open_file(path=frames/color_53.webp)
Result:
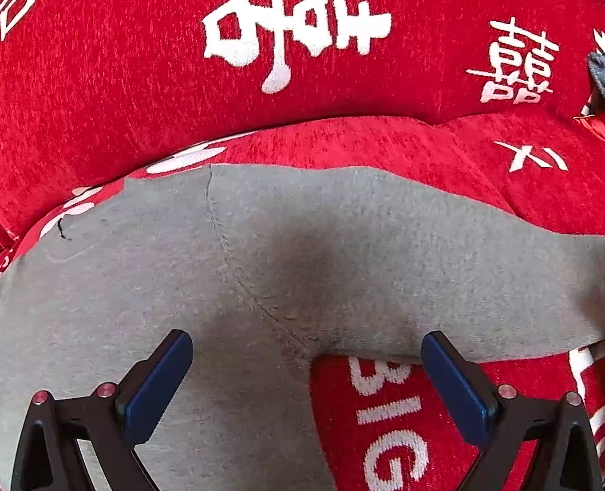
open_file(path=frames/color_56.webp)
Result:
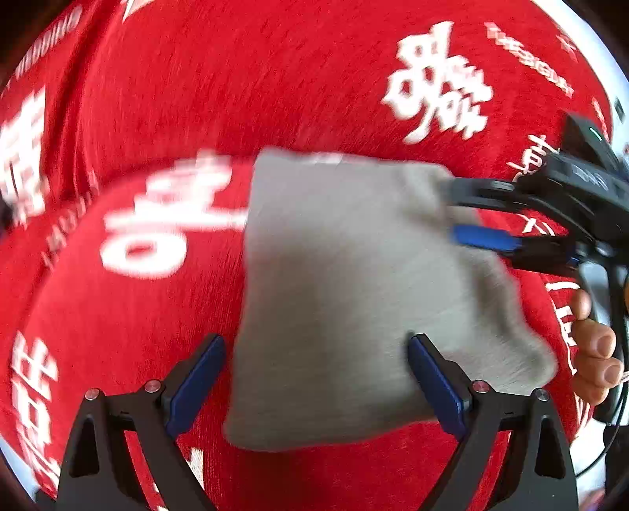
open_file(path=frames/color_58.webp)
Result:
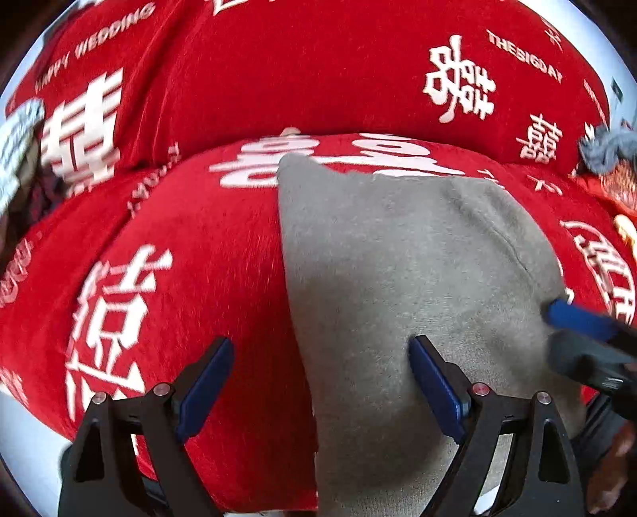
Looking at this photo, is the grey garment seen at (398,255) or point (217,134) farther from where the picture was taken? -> Point (217,134)
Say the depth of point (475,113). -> About 35.6 cm
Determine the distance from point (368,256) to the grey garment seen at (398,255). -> About 1.9 cm
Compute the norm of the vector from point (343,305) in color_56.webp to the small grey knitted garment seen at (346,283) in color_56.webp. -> About 1.6 cm
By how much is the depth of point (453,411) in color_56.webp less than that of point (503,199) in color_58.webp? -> 11.6 cm
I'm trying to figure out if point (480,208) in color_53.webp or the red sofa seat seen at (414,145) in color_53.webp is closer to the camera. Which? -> Point (480,208) in color_53.webp
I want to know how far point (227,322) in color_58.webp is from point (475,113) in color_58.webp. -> About 56.9 cm
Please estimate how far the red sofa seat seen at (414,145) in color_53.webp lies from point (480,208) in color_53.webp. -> About 10.6 cm
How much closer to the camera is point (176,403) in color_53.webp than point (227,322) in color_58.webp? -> 4.6 cm
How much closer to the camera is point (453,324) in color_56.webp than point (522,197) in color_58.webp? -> 16.9 cm
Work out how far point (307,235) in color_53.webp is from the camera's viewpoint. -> About 17.4 cm
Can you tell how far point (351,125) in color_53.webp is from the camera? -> About 28.5 cm
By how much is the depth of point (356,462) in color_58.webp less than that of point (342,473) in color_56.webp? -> 2.9 cm
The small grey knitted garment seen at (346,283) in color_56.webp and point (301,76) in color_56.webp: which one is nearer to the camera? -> The small grey knitted garment seen at (346,283) in color_56.webp
